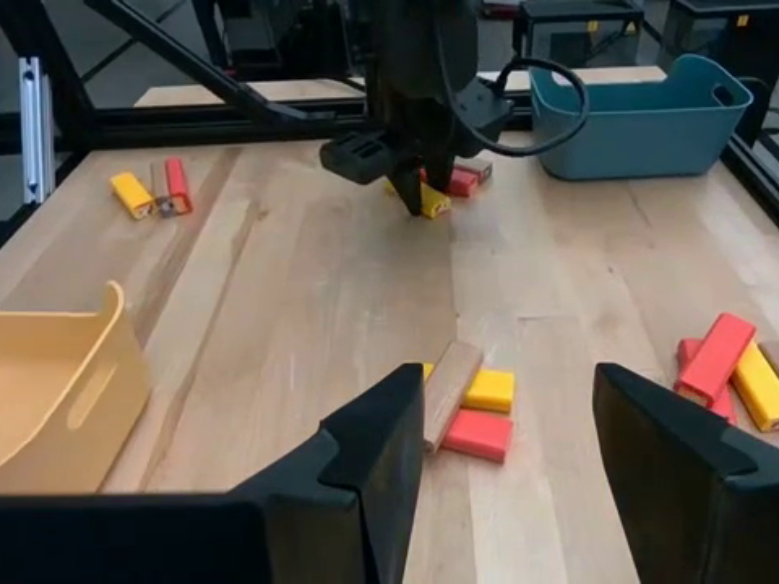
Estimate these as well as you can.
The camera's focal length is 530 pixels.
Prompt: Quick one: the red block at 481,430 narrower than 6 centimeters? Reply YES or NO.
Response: YES

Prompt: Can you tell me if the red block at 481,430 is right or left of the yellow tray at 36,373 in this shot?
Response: right

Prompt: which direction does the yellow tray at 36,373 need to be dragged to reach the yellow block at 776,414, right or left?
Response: right

